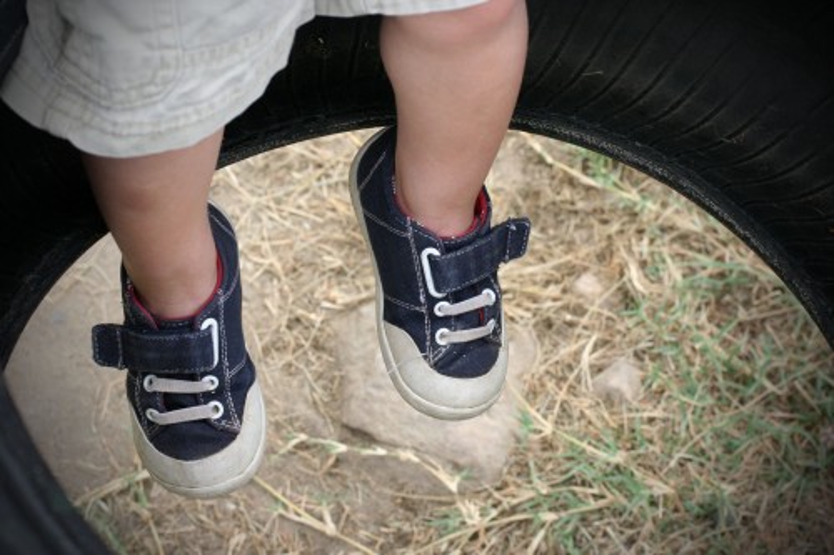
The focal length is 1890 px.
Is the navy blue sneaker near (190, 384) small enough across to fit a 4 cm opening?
nope
